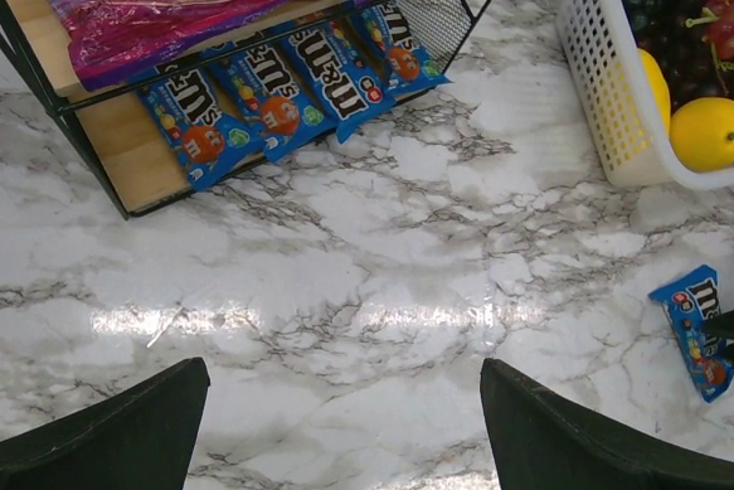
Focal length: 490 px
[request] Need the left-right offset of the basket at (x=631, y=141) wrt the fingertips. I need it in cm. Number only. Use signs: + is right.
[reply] 25
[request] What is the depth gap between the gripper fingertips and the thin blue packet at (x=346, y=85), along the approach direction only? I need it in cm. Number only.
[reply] 32
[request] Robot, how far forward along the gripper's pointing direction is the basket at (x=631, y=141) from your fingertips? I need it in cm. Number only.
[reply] 31
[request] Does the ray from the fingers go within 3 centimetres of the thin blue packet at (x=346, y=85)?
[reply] No.
